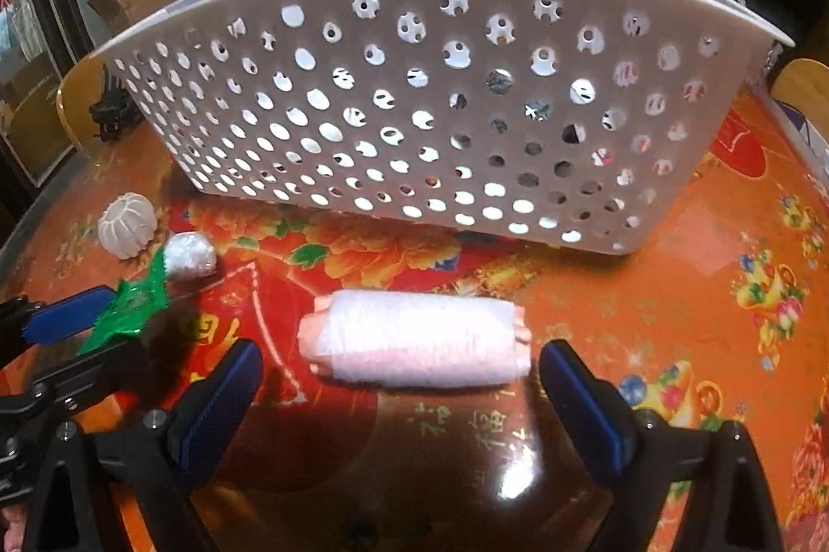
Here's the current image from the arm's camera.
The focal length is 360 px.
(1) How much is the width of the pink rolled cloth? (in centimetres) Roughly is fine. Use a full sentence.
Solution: Measured across, the pink rolled cloth comes to 3 centimetres.
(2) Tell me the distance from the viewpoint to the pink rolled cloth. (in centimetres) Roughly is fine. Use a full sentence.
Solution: The pink rolled cloth is at a depth of 11 centimetres.
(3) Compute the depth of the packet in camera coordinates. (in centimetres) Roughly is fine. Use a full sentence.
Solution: The scene depth at the packet is 12 centimetres.
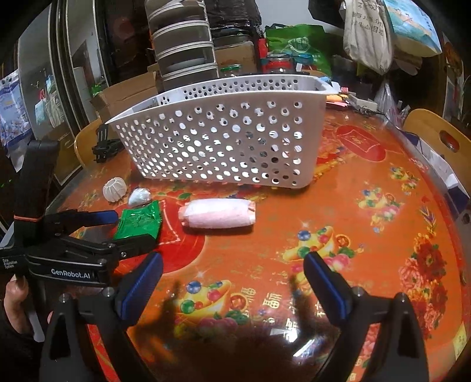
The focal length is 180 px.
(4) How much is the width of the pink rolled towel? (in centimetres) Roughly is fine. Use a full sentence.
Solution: Measured across, the pink rolled towel comes to 3 centimetres.
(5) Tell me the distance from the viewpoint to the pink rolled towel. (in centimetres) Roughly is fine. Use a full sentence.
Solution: The pink rolled towel is at a depth of 17 centimetres.
